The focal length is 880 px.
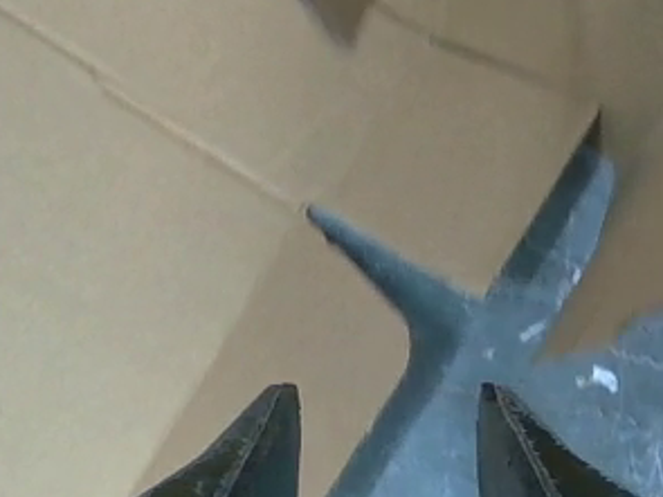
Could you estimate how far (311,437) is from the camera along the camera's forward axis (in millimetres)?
240

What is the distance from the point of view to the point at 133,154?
0.253 metres

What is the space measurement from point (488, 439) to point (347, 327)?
10.9 centimetres

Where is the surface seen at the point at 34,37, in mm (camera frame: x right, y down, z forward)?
(-84, -60, 260)

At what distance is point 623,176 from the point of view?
0.739 feet

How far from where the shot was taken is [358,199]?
24.3 cm

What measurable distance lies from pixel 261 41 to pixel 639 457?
15.5cm

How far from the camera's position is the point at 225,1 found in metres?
0.254

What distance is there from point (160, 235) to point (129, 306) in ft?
0.072

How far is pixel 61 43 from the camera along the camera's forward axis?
0.849ft

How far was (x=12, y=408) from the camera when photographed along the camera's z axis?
0.827 ft

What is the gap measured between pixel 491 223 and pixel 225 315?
0.077 m

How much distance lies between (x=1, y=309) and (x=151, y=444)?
5.8 cm

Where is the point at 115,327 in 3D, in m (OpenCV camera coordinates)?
(-0.060, 0.022, 0.250)

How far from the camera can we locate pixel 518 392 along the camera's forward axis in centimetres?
23.5

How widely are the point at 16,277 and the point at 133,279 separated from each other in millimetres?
34

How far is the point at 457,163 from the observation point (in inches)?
9.50

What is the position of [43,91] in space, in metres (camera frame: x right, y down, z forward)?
(-0.081, -0.044, 0.258)
